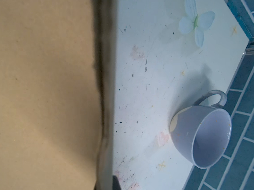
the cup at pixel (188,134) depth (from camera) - 28 centimetres
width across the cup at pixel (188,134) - 12 centimetres
